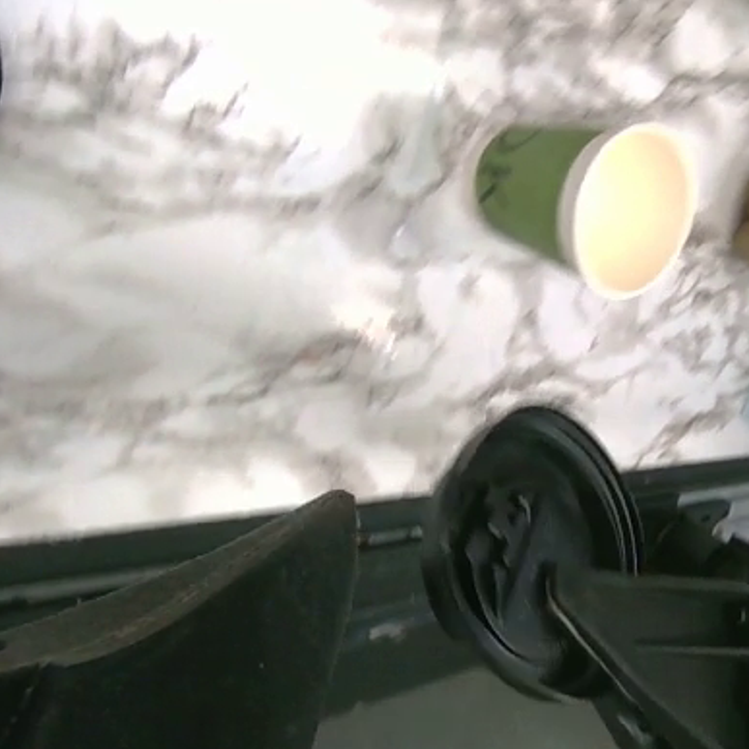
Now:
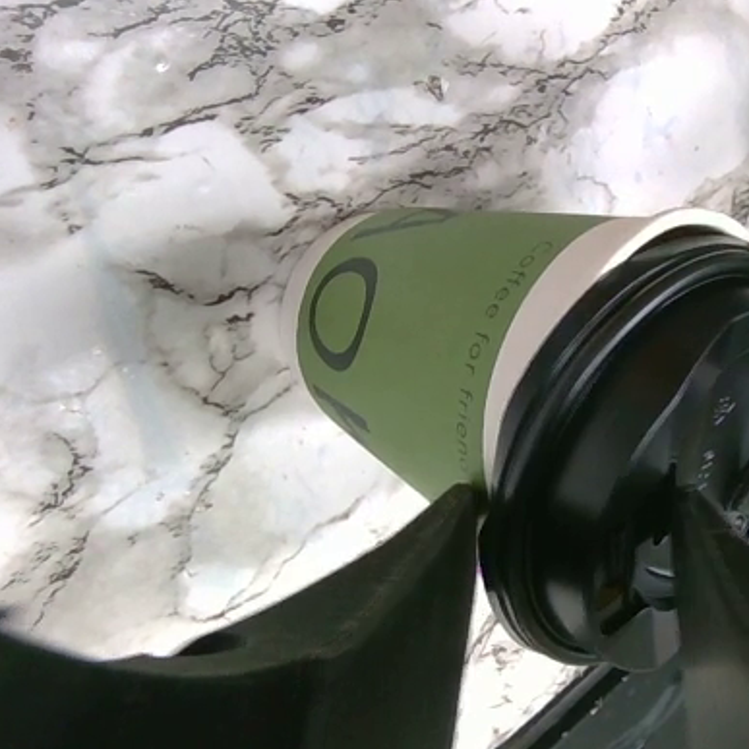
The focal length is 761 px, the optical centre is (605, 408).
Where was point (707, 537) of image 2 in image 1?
on the gripper
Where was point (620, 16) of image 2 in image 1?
[661, 97]
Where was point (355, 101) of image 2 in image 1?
[544, 69]
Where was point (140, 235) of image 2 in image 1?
[455, 73]
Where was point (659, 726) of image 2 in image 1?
hidden
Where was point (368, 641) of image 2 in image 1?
on the gripper
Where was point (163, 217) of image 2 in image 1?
[465, 72]
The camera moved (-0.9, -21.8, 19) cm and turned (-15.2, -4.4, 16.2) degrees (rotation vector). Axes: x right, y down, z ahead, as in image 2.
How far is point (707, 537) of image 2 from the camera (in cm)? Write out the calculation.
Same point in image 1: it moves with the camera, so can't triangulate
Depth by eye: about 11.4 cm
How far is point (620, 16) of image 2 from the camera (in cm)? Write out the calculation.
Same point in image 1: (661, 97)
Lens distortion: small
Without the rotation = (661, 97) rotated by (15.2, 4.4, -16.2) degrees = (597, -187)
Shift in y = -187 - 16 = -203 px
Pixels from centre = -187 - 408 = -595 px
Depth = (focal length * move down - pixels from centre * move ahead) / shift = (761 * (-21.8) - (-595) * 19) / (-203) = (-16589.8 - (-11305)) / (-203) = -5284.8 / (-203) = 26.0 cm
